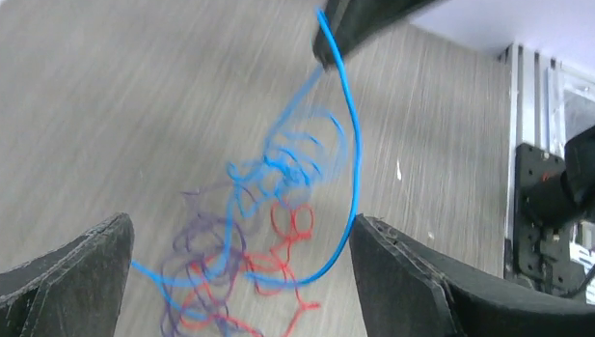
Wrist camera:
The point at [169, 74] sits 0.515 m from the camera.
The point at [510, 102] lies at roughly 0.673 m from the camera.
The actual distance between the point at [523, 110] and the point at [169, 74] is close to 0.528 m.
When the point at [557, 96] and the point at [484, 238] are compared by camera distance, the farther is the point at [557, 96].
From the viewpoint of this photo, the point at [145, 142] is 0.463 m away.
